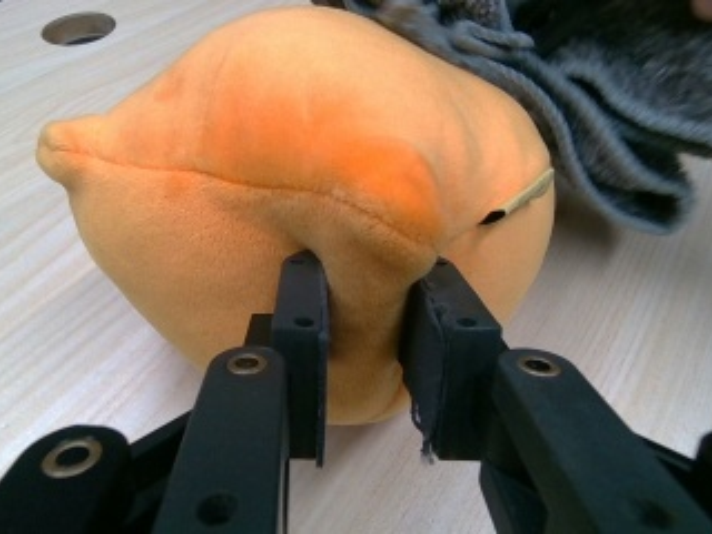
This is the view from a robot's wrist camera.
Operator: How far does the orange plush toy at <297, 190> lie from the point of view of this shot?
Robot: The orange plush toy at <297, 190> sits about 0.090 meters away.
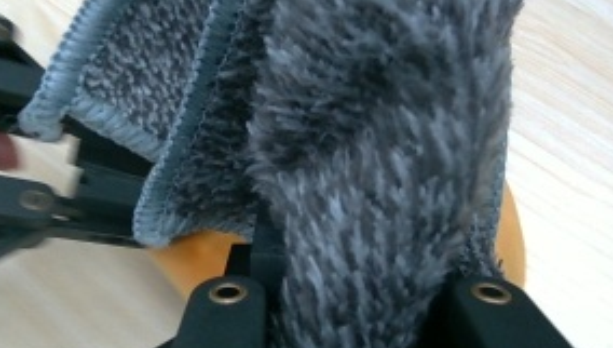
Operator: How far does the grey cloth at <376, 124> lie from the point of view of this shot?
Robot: The grey cloth at <376, 124> sits about 0.070 meters away.
